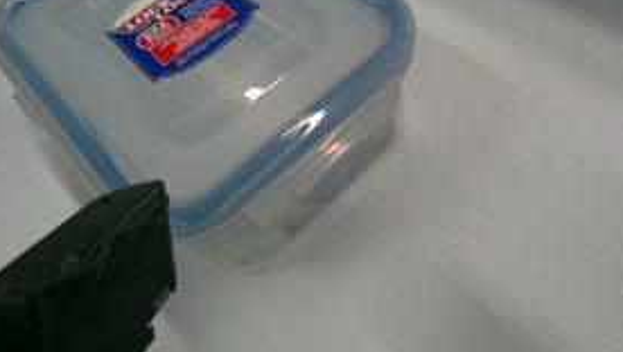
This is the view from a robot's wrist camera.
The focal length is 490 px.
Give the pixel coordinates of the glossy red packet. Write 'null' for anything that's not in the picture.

null

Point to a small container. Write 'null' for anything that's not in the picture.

(206, 71)

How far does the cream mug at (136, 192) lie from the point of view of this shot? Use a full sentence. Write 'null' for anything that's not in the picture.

null

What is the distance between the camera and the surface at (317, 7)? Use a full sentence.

The camera sees the surface at (317, 7) at a depth of 0.137 m.

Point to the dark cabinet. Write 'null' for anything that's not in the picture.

null

